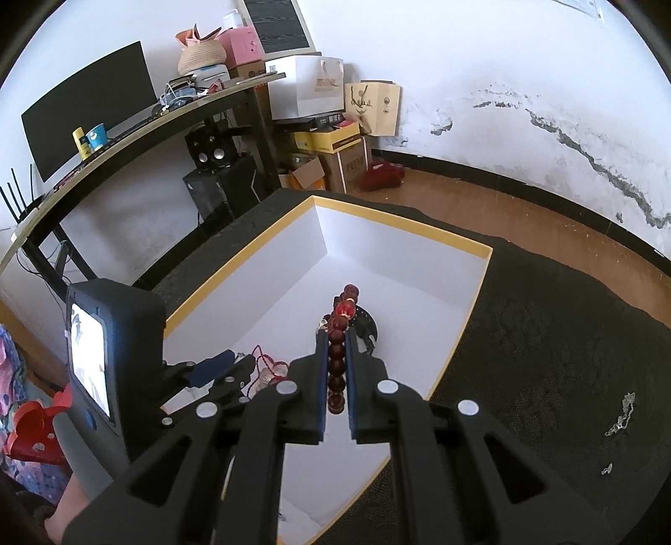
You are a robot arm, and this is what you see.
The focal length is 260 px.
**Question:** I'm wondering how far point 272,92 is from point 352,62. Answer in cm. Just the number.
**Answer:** 62.0

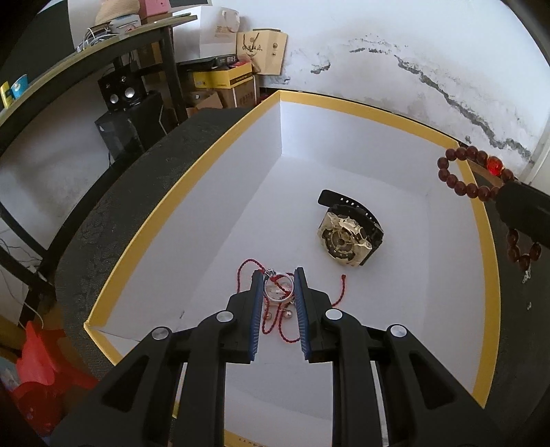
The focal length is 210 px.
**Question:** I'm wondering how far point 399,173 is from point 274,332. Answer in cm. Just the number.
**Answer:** 25.6

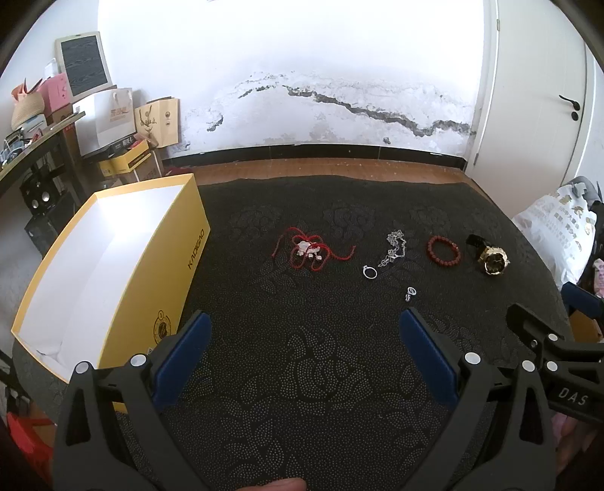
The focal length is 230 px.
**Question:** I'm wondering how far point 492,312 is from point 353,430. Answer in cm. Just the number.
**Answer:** 25.6

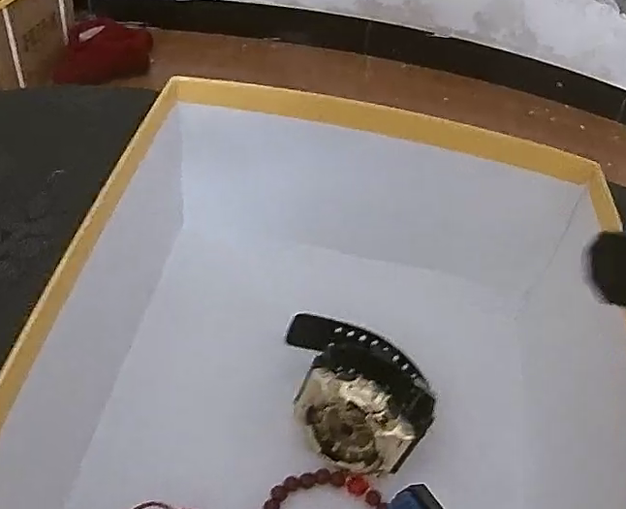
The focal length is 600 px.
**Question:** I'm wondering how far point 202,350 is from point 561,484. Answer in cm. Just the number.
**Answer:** 20.9

